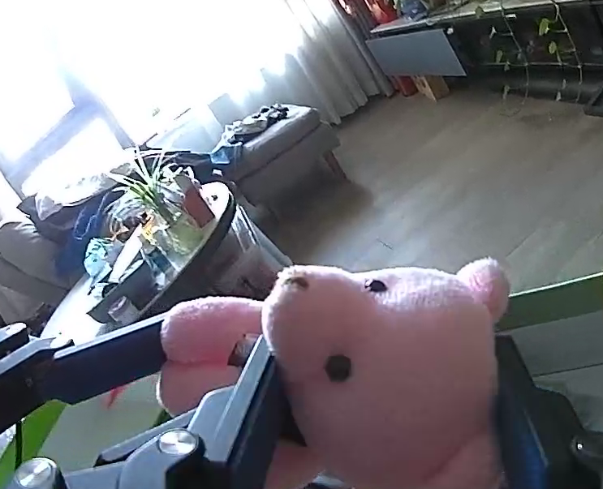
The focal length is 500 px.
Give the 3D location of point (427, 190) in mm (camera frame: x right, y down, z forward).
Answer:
(420, -180, 1630)

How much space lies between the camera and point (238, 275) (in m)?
1.244

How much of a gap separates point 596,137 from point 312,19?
1.694m

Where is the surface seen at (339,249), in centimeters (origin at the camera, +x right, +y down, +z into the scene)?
(12.7, 1.6, 167.0)

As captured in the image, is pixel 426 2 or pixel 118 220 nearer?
pixel 118 220

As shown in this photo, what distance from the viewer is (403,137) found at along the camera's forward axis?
2.083m

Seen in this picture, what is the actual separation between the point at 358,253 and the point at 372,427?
149.1 centimetres

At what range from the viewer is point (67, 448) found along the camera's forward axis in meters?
0.471

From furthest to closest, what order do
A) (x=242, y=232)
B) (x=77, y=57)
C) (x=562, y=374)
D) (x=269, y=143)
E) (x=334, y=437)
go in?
1. (x=77, y=57)
2. (x=269, y=143)
3. (x=242, y=232)
4. (x=562, y=374)
5. (x=334, y=437)

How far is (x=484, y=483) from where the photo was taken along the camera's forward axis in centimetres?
9.4

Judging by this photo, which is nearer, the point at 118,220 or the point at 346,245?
the point at 118,220

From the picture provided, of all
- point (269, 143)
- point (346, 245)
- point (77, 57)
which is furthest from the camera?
point (77, 57)

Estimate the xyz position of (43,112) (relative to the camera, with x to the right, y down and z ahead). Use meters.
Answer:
(-1.401, -0.670, 2.342)

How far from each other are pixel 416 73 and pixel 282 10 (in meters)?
0.832

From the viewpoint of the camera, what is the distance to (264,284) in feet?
4.263

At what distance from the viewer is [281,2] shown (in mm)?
2398

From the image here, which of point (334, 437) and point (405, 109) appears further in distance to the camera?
point (405, 109)

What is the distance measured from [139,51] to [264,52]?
668mm

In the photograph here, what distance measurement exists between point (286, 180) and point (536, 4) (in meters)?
1.144

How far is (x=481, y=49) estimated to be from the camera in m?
1.646

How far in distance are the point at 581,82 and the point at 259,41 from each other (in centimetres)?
169.1

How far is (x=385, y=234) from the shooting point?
157.0cm

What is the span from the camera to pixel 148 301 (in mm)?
1079
